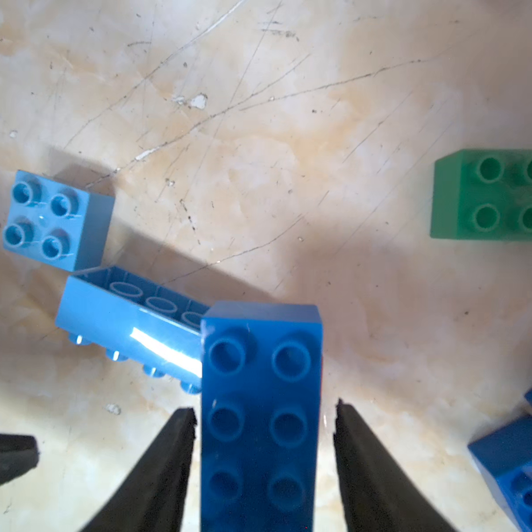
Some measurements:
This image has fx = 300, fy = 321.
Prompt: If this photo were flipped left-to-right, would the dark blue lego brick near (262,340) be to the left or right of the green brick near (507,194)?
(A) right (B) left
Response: (A)

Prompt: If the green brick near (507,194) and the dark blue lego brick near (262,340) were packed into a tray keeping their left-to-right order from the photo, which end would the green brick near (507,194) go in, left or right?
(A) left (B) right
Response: (B)

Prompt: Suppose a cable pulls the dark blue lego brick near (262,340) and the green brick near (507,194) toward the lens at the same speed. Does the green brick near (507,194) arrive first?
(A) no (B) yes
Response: (A)

